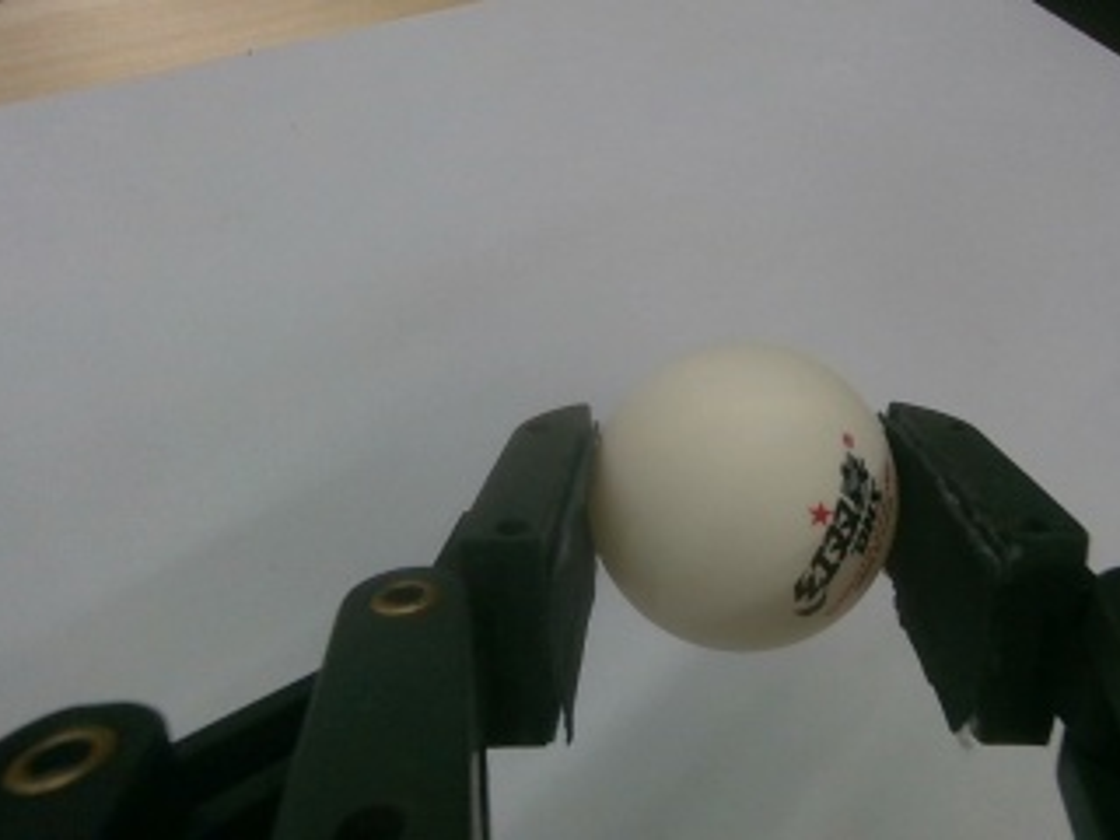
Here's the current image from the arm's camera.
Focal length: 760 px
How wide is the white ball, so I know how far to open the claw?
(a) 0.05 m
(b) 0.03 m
(b) 0.03 m
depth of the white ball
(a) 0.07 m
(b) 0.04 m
(a) 0.07 m
